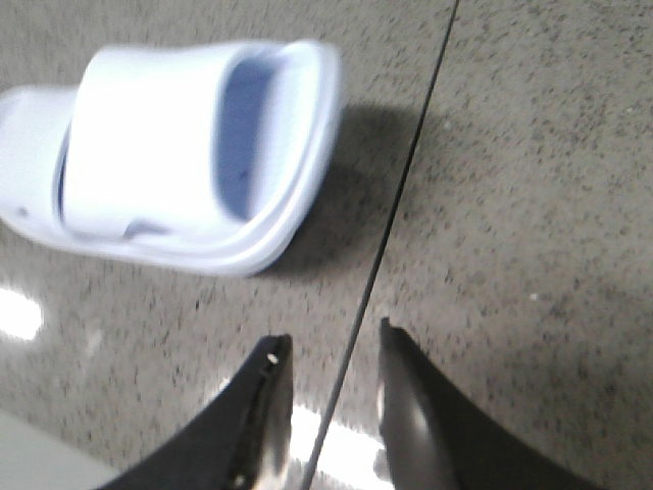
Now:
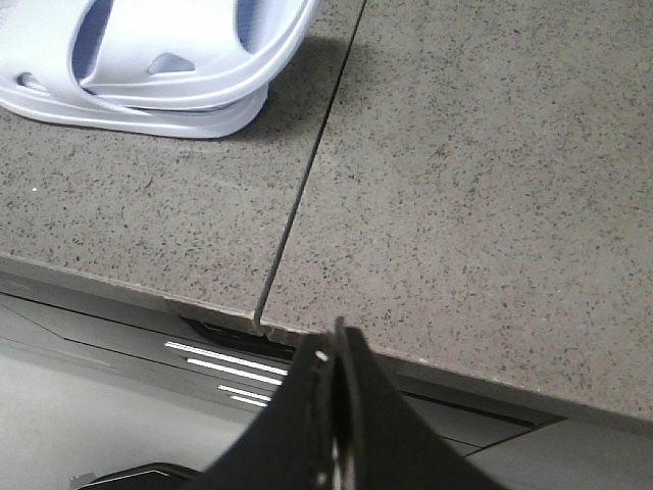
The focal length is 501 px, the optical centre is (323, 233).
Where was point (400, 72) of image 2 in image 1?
[498, 162]
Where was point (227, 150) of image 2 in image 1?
[254, 291]
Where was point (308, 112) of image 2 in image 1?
[360, 233]
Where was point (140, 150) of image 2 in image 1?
[157, 287]
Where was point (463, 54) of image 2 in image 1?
[606, 123]
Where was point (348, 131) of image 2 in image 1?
[415, 265]
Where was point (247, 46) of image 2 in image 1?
[242, 204]
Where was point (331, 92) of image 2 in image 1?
[392, 199]
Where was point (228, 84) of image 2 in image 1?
[222, 255]
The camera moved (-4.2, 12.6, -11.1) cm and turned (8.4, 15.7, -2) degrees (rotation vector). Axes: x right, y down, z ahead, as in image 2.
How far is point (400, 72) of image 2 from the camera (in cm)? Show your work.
Same point in image 1: (498, 162)
Lens distortion: small
With the camera's turn undone = (498, 162) rotated by (-8.4, -15.7, 2) degrees = (354, 242)
Parallax in y = 242 - 72 = 170 px
Pixels from centre = 242 - 233 = 9 px
Depth = (focal length · move down - pixels from centre · move ahead) / parallax = (501 · 12.6 - 9 · (-11.1)) / 170 = (6312.6 - (-99.9)) / 170 = 6412.5 / 170 = 37.7 cm
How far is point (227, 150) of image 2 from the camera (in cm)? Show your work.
Same point in image 1: (254, 291)
Lens distortion: small
With the camera's turn undone = (254, 291) rotated by (-8.4, -15.7, 2) degrees = (96, 370)
Parallax in y = 370 - 150 = 220 px
Pixels from centre = 370 - 233 = 137 px
Depth = (focal length · move down - pixels from centre · move ahead) / parallax = (501 · 12.6 - 137 · (-11.1)) / 220 = (6312.6 - (-1520.7)) / 220 = 7833.3 / 220 = 35.6 cm
